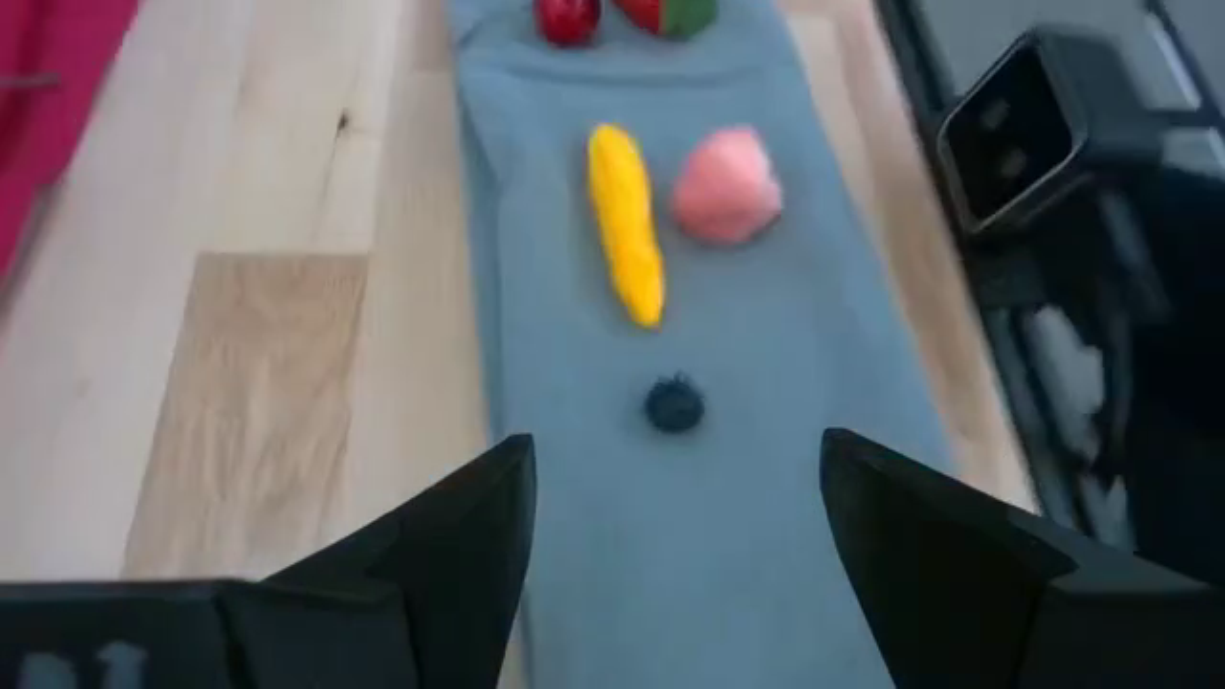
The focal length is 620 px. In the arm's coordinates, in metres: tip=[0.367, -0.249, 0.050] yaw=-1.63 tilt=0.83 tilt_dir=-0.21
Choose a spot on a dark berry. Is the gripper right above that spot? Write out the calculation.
Dark berry: at (672, 404)
Where the gripper would land: (631, 514)
Offset right in the picture: about 0.010 m
Offset up in the picture: about 0.028 m
Picture right, in the arm's axes = (cos(yaw), sin(yaw)) = (cos(-1.63), sin(-1.63)) = (-0.059, -0.998)
Picture up, in the arm's axes = (-sin(yaw), cos(yaw)) = (0.998, -0.059)
Move = offset right * picture right + offset up * picture up = 0.010 * (-0.059, -0.998) + 0.028 * (0.998, -0.059) = (0.027, -0.012) m
New position = tip + move = (0.367, -0.249) + (0.027, -0.012) = (0.394, -0.261) m
Length of the move = sqrt(0.027^2 + (-0.012)^2) = 0.030 m
Lined up (within 0.02 m)? 0.030 >= 0.02, so no
